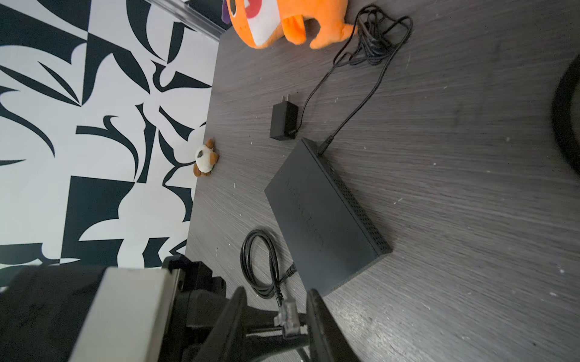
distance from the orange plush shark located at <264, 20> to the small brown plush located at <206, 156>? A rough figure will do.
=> ~32 centimeters
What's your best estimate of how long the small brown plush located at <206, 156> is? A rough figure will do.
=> ~9 centimeters
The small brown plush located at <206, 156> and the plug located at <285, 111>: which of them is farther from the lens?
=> The small brown plush
